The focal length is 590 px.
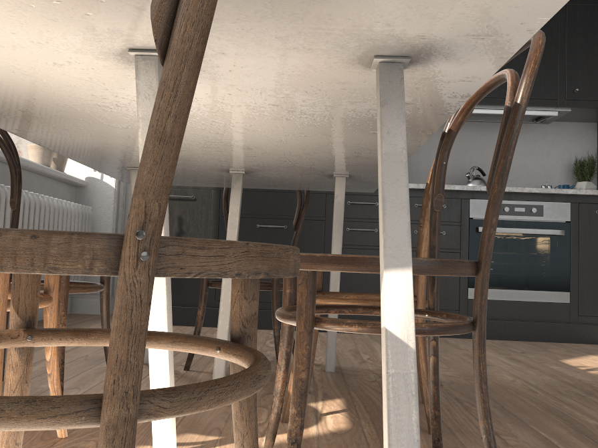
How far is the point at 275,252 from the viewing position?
1.65ft

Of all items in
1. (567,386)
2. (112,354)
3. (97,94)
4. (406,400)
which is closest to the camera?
(112,354)

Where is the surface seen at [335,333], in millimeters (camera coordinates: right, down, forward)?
(141, 425, 2314)

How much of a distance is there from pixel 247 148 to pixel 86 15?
922mm

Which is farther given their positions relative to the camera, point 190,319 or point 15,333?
point 190,319

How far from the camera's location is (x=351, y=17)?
2.48 feet

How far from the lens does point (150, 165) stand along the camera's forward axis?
382 millimetres

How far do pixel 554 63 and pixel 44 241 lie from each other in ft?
13.9

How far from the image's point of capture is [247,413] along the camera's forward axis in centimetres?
69

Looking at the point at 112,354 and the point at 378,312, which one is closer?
the point at 112,354

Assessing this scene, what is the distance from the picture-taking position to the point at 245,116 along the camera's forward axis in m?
1.30

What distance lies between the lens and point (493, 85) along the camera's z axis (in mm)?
1249

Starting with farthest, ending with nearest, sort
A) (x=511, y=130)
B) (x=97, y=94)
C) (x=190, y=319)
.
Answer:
(x=190, y=319), (x=97, y=94), (x=511, y=130)

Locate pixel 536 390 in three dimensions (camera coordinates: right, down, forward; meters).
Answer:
(0.87, 0.61, 2.20)

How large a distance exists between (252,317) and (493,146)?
4.03 metres

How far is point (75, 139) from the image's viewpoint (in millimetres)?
1636

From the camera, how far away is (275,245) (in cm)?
51

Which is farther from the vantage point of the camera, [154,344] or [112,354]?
[154,344]

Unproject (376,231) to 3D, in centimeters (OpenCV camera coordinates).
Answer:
(48, 4, 373)

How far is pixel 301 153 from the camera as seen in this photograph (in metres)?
1.73

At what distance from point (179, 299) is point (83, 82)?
2.77 meters

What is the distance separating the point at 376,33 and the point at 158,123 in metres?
0.51

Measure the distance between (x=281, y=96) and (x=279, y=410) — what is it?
0.68 m
